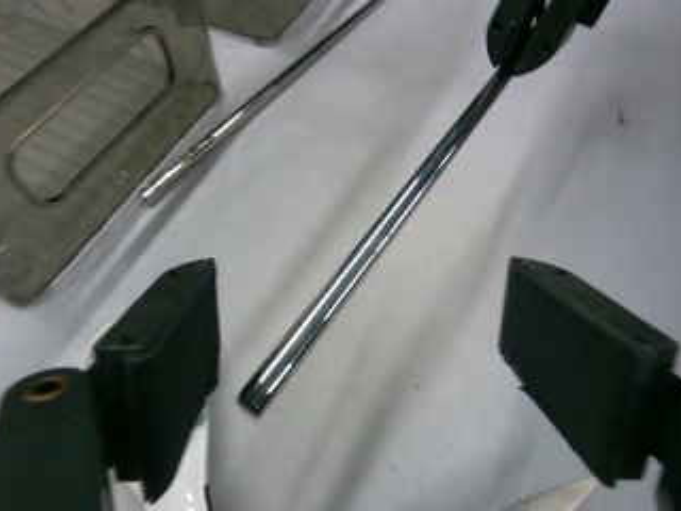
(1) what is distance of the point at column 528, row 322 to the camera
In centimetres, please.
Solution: Looks like 8.9cm.
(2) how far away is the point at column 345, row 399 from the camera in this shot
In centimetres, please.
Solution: Estimated at 17.1cm.
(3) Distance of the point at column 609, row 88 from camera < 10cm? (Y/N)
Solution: N
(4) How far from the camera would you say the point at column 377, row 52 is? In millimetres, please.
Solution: The camera is 270mm from the point at column 377, row 52.
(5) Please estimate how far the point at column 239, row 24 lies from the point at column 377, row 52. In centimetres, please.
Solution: Around 8.5cm, point to point.
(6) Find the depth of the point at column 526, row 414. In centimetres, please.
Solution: Around 16.8cm.
